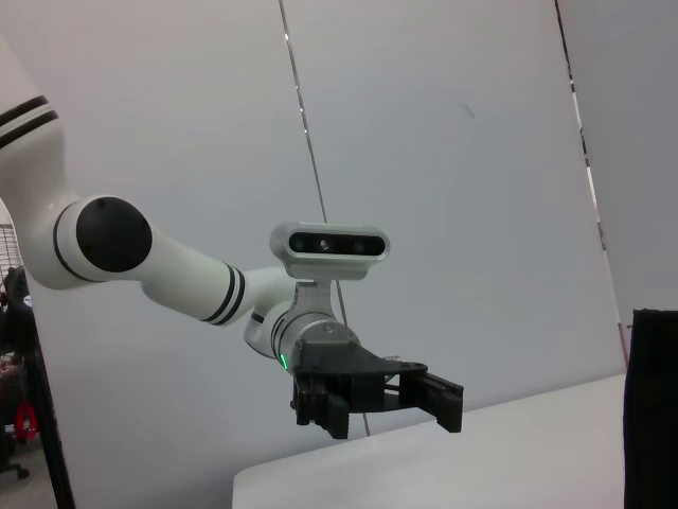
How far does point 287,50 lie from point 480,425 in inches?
22.55

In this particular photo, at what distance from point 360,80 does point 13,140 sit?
0.55 m

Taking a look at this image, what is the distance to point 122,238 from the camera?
17.96 inches

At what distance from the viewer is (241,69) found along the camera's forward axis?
0.86 metres

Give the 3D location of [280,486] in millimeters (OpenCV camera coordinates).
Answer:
(-83, 288, 809)

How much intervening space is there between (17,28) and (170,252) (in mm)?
496

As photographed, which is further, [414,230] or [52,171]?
[414,230]

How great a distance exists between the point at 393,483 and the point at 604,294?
1.477ft

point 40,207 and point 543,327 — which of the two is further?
point 543,327

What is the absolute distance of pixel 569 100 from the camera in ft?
3.12

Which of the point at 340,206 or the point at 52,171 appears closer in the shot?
the point at 52,171

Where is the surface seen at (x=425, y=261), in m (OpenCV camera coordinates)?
(0.114, 0.008, 0.919)

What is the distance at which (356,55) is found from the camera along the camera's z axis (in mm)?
890

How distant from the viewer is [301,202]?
0.88 metres

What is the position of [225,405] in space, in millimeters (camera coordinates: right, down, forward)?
(-165, 204, 880)

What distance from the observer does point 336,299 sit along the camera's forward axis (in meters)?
0.89

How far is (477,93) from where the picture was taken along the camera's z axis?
926 millimetres

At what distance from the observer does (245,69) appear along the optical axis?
86.1 cm

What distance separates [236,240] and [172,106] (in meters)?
0.19

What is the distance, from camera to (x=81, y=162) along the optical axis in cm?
82.7

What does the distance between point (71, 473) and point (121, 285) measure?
0.831 feet
